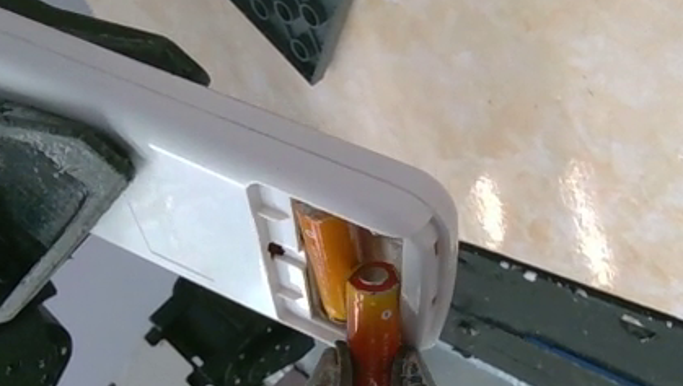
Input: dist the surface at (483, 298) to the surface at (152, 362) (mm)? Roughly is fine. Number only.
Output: 221
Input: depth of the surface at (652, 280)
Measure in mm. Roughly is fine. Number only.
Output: 309
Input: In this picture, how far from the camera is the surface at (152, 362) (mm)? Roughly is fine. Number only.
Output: 467
